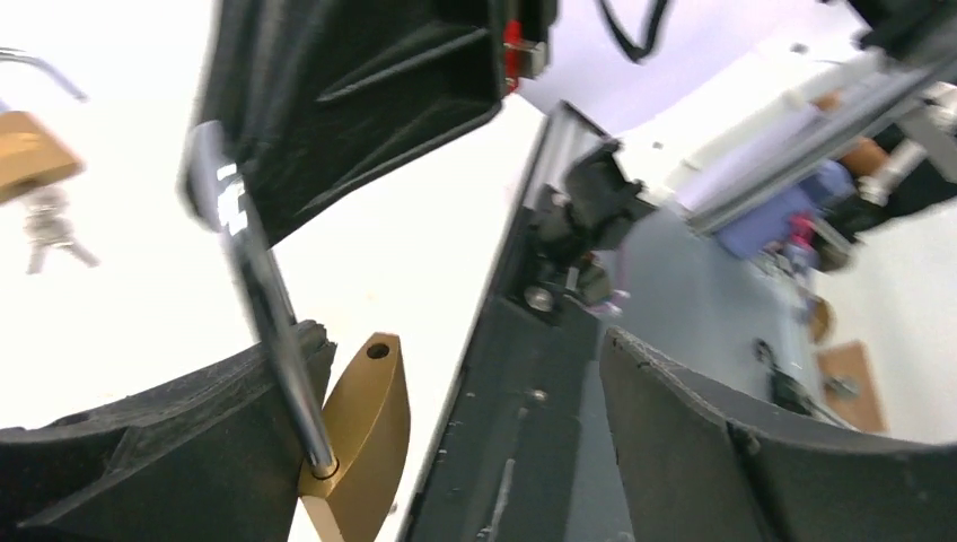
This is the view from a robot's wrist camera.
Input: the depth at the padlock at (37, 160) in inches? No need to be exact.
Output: About 13in.
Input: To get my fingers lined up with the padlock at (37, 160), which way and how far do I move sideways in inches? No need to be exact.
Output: Close to 11in left.
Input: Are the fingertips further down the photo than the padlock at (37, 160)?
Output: Yes.
